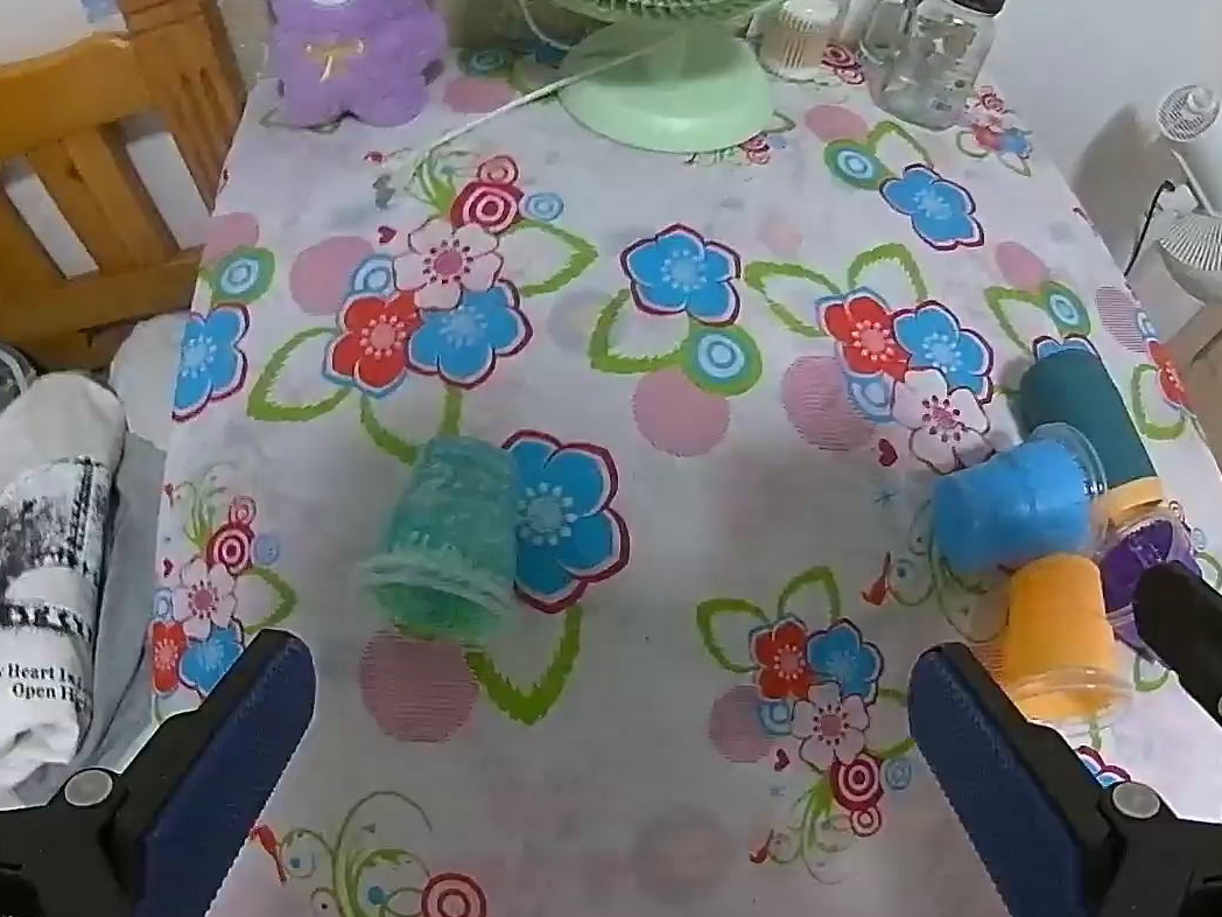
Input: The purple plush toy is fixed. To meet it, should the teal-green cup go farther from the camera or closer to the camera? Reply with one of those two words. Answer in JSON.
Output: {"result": "farther"}
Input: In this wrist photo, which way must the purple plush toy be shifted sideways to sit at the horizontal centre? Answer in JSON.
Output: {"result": "right"}
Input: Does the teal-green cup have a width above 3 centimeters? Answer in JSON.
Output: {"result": true}
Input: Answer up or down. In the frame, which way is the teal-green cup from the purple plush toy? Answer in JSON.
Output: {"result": "down"}
